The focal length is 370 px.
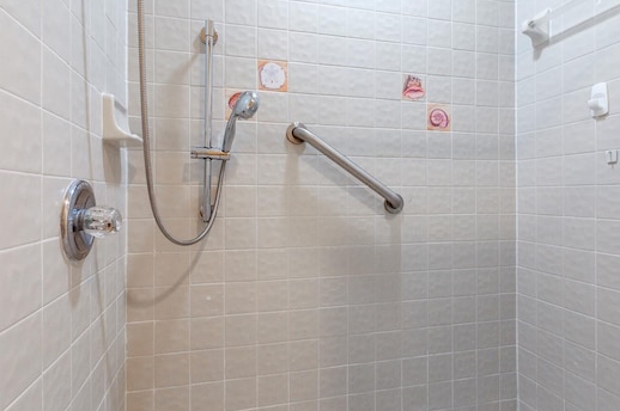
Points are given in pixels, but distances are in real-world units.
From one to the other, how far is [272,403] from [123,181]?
0.80 meters

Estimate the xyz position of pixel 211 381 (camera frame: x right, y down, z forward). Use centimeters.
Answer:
(-30, 53, 111)

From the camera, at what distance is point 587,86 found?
3.59 feet

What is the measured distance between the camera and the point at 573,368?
115 cm

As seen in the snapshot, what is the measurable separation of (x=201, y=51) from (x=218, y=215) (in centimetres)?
49

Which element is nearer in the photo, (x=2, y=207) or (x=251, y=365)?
(x=2, y=207)

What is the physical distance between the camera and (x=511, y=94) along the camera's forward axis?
134cm

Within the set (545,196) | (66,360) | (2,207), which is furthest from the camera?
(545,196)

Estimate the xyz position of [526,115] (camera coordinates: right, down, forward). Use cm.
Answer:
(77, -32, 131)

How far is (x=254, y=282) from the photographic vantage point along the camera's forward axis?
113 centimetres

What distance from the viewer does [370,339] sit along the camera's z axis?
1229 mm

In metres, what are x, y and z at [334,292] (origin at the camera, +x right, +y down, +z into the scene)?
(0.08, 0.28, 1.20)

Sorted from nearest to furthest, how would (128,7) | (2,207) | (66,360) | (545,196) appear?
(2,207), (66,360), (128,7), (545,196)

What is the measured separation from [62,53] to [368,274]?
0.99 metres

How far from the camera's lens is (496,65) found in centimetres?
132

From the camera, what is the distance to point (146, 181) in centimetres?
99

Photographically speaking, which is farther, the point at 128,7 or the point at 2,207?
the point at 128,7

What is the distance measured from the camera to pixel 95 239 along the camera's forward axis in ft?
2.47

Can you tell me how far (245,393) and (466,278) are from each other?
2.71ft

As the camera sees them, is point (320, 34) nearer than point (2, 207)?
No

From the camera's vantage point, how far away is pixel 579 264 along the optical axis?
113 centimetres

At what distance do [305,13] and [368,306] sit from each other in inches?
38.0

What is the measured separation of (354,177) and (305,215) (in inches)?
7.8
